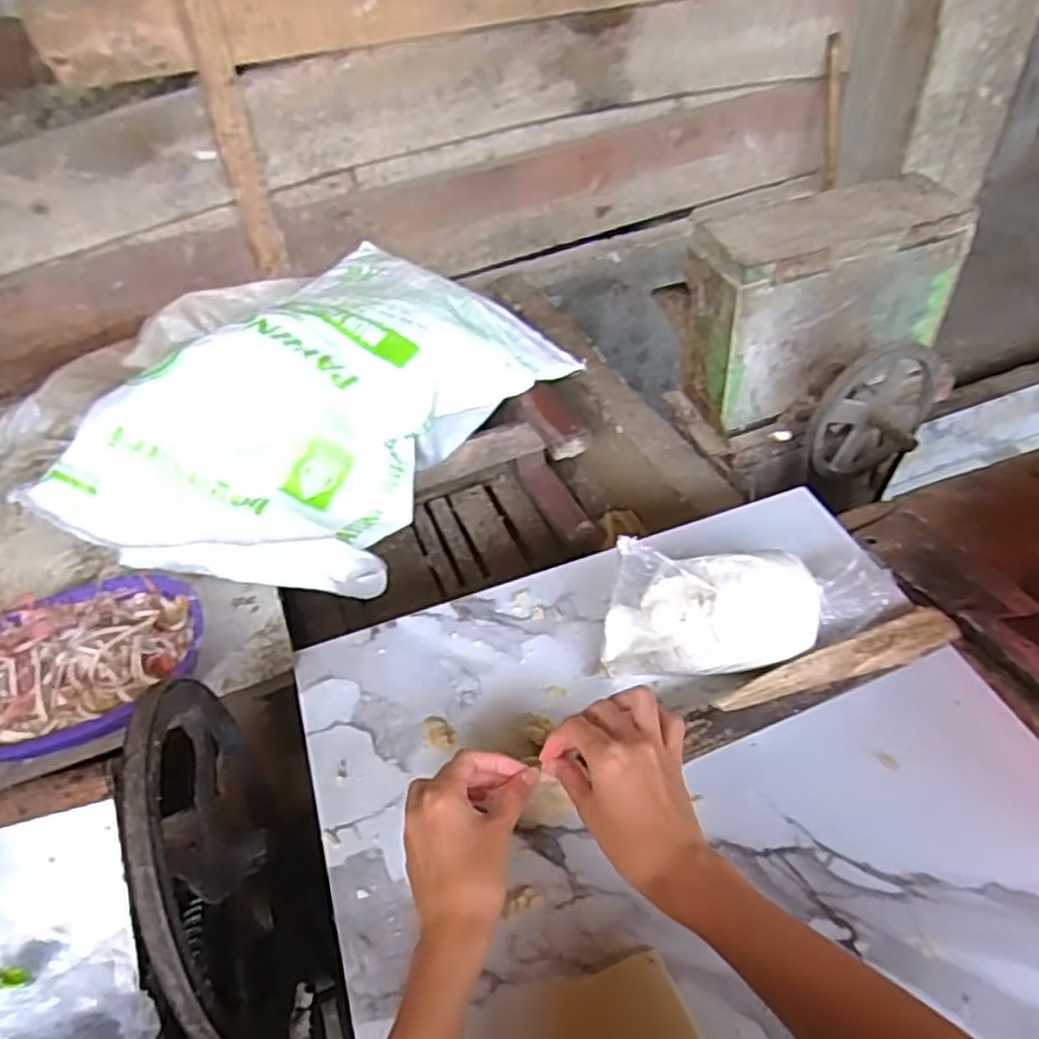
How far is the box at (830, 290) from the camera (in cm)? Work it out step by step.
Edges: (683, 270), (962, 270)
True span ≈ 37.7 cm
Span in the image = 962 - 683 = 279 px
Focal length ≈ 750 px
Depth = focal length × true span / span in the image = 750 × 37.7 / 279 = 101.3 cm
